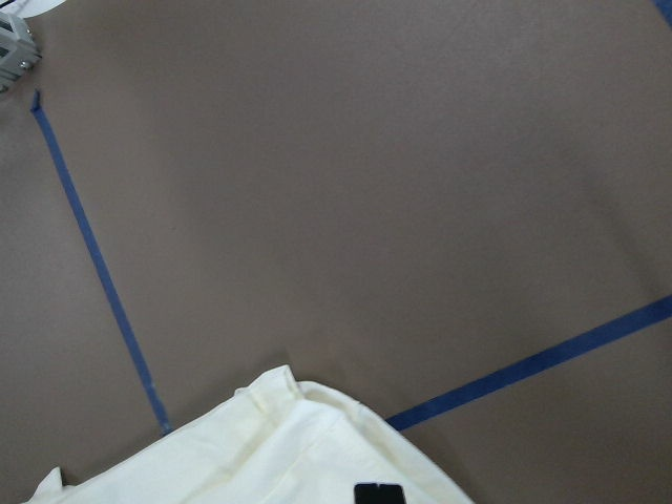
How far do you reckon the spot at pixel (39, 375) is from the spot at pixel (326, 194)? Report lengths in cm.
28.7cm
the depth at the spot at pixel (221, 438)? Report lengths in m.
0.332m
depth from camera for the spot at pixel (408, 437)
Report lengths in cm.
29.2cm
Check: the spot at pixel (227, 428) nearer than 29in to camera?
yep
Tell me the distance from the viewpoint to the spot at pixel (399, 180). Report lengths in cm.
29.8cm
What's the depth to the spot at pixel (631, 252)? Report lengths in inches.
10.0in
